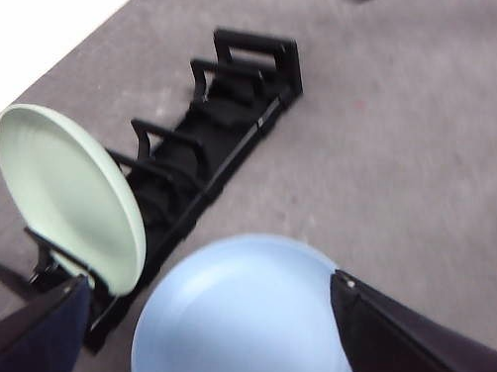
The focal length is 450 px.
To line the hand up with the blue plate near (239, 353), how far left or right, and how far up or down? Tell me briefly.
Just 0.024 meters right and 0.188 meters down.
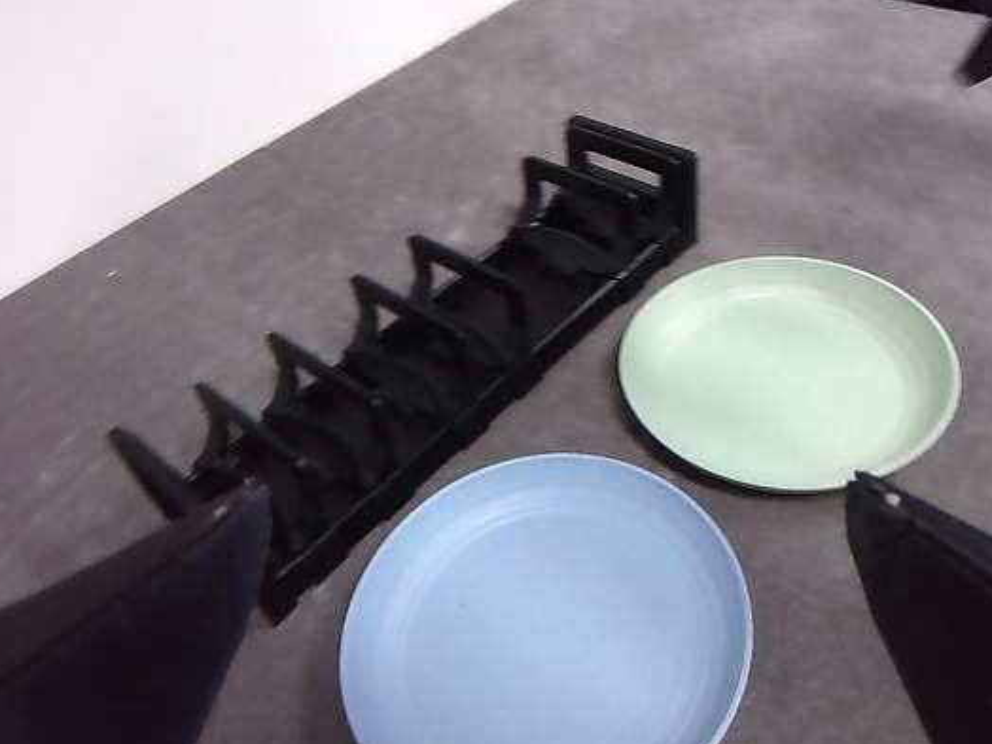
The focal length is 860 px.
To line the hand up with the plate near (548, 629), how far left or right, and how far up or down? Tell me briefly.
Just 0.006 meters left and 0.221 meters down.
